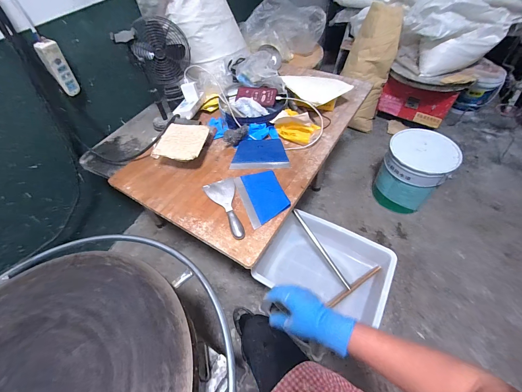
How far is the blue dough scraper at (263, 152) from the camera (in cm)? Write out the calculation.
Opposite edges: (231, 162), (289, 161)
Real size across the line of sight ≈ 19.6 cm
Size in pixels = √((289 − 231)² + (162 − 161)²) = 58 px
Focal length ≈ 250 px
Depth = focal length × real size / size in pixels = 250 × 19.6 / 58 = 84.5 cm
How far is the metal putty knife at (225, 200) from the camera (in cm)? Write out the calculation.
Opposite edges: (218, 181), (237, 240)
Real size across the line of sight ≈ 17.5 cm
Size in pixels = √((237 − 218)² + (240 − 181)²) = 62 px
Depth = focal length × real size / size in pixels = 250 × 17.5 / 62 = 70.6 cm
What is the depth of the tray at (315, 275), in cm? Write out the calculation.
Opposite edges: (270, 243), (390, 288)
Real size across the line of sight ≈ 39.8 cm
Size in pixels = √((390 − 270)² + (288 − 243)²) = 128 px
Depth = focal length × real size / size in pixels = 250 × 39.8 / 128 = 77.7 cm
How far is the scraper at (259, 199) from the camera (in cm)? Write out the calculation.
Opposite edges: (243, 175), (264, 224)
Real size across the line of sight ≈ 15.6 cm
Size in pixels = √((264 − 243)² + (224 − 175)²) = 53 px
Depth = focal length × real size / size in pixels = 250 × 15.6 / 53 = 73.6 cm
